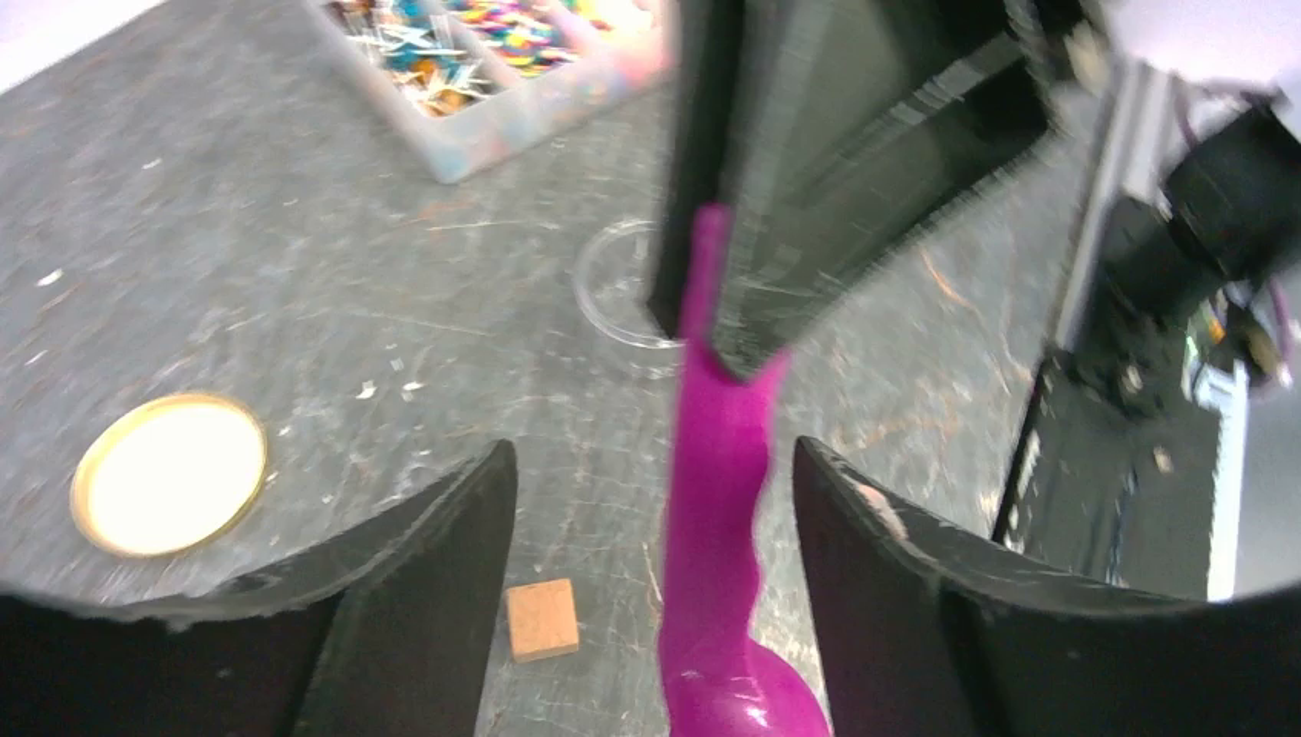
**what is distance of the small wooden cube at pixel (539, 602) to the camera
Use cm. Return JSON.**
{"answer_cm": 30.5}

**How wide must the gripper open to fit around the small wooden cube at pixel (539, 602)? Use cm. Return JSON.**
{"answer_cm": 3.0}

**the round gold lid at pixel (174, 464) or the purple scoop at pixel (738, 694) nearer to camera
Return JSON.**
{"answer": "purple scoop"}

